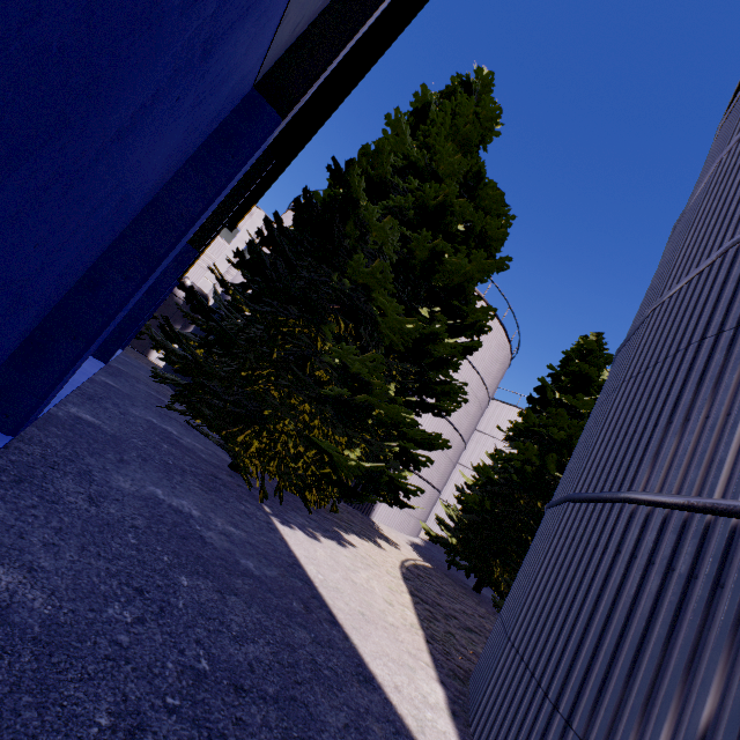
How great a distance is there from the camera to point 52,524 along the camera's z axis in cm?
308

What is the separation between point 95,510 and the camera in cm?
367

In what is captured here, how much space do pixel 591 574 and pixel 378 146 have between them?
393 inches

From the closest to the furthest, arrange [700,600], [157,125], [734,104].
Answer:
[700,600]
[157,125]
[734,104]

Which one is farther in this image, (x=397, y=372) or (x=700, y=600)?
(x=397, y=372)

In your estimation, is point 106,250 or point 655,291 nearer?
point 106,250

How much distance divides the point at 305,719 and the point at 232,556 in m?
2.21

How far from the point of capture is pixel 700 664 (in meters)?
2.13

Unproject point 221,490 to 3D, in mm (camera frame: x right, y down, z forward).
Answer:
(-2751, 2237, 6852)

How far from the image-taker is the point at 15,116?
149 centimetres

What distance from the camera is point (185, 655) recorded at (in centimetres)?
260

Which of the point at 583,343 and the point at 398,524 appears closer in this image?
the point at 583,343

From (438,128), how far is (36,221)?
10476 millimetres

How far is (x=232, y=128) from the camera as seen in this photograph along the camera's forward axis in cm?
475

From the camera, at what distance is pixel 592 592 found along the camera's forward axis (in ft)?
10.5

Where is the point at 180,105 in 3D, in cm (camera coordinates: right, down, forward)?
(-155, -216, 303)

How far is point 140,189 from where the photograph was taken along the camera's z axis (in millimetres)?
3705

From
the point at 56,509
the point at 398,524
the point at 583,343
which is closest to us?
the point at 56,509

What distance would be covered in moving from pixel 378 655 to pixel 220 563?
2.16 m

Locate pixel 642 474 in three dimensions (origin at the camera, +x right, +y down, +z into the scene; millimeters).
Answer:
(2511, 965, 3412)

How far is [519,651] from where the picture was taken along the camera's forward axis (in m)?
3.87

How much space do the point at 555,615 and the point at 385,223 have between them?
23.6 feet

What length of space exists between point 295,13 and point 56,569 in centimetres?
571
